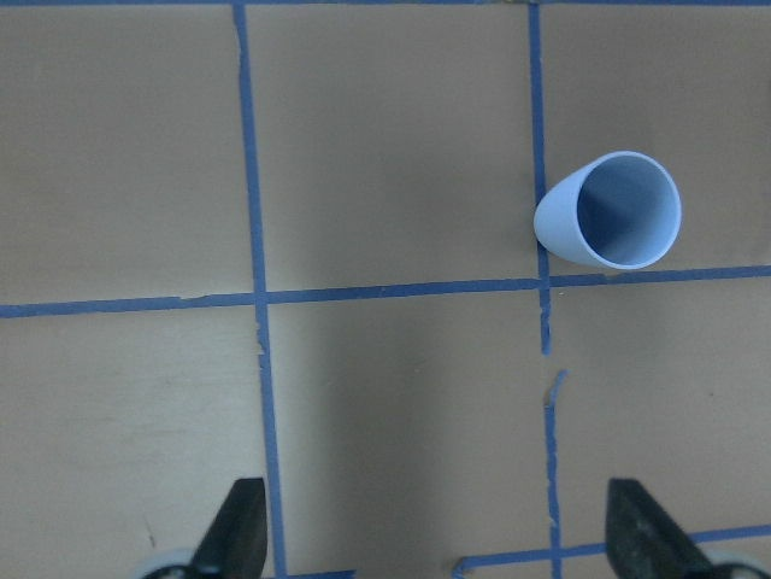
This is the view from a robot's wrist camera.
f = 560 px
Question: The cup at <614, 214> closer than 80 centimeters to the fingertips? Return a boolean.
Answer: true

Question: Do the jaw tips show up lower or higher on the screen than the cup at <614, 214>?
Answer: lower

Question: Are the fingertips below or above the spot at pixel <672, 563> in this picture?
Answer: above

